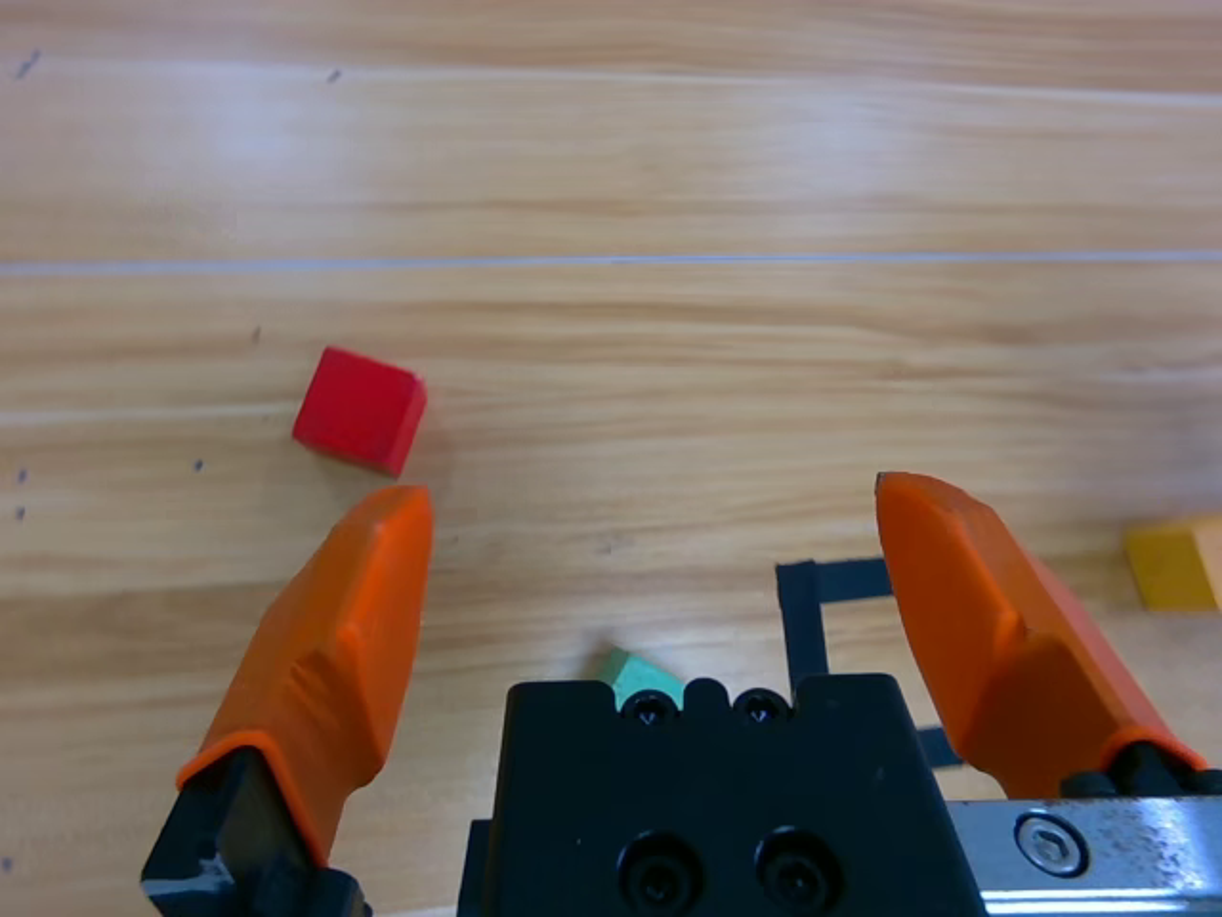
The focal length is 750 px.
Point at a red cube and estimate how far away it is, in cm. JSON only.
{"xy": [358, 405], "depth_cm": 29.9}
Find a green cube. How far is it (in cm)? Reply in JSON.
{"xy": [638, 675], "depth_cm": 30.9}
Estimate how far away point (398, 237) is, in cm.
34.5
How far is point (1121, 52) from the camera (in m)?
0.42
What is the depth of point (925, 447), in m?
0.37
